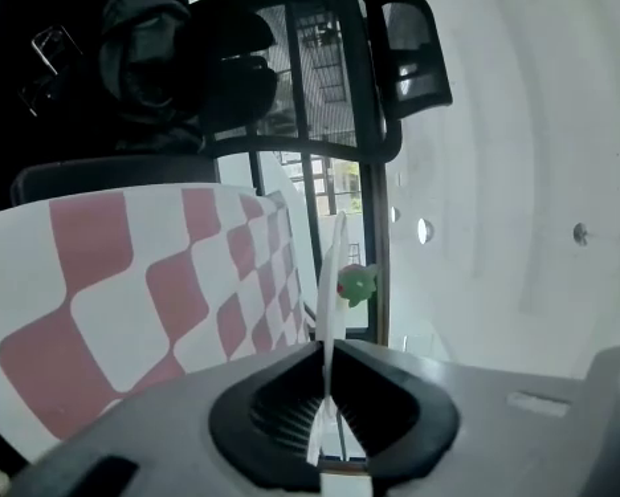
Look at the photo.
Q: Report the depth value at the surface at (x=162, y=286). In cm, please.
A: 19 cm.
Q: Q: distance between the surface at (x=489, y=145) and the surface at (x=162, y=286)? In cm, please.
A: 476 cm.
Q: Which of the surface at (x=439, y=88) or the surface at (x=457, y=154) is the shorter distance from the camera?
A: The surface at (x=439, y=88).
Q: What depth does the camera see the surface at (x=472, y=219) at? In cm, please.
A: 337 cm.
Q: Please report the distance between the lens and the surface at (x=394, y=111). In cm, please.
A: 39 cm.
